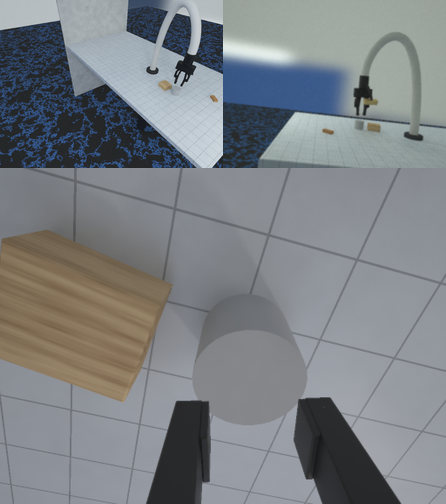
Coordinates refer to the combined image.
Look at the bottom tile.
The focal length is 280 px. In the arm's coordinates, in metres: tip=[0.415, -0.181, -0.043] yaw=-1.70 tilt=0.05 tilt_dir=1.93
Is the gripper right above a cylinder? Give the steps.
Cylinder: pixel (248, 361)
Going straight down, the gripper lands at: (248, 371)
Error right in the image ~ 0.000 m
Error up in the image ~ 0.005 m
Image right, in the arm's axes = (cos(yaw), sin(yaw)) = (cos(-1.70), sin(-1.70)) = (-0.129, -0.992)
Image up, in the arm's axes = (-sin(yaw), cos(yaw)) = (0.992, -0.129)
Move = error right * image right + error up * image up = 0.000 * (-0.129, -0.992) + 0.005 * (0.992, -0.129) = (0.005, -0.001) m
Goal = tip + move = (0.415, -0.181) + (0.005, -0.001) = (0.420, -0.182) m
Length of the move = sqrt(0.005**2 + (-0.001)**2) = 0.005 m
Lined up (within 0.02 m)? 0.005 < 0.02, so yes
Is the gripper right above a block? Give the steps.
Block: pixel (75, 312)
Going straight down, the gripper lands at: (248, 371)
Error right in the image ~ -0.071 m
Error up in the image ~ 0.022 m
Image right, in the arm's axes = (cos(yaw), sin(yaw)) = (cos(-1.70), sin(-1.70)) = (-0.129, -0.992)
Image up, in the arm's axes = (-sin(yaw), cos(yaw)) = (0.992, -0.129)
Move = error right * image right + error up * image up = -0.071 * (-0.129, -0.992) + 0.022 * (0.992, -0.129) = (0.031, 0.068) m
Goal = tip + move = (0.415, -0.181) + (0.031, 0.068) = (0.446, -0.113) m
Length of the move = sqrt(0.031**2 + 0.068**2) = 0.075 m
Lined up (within 0.02 m)? 0.075 >= 0.02, so no
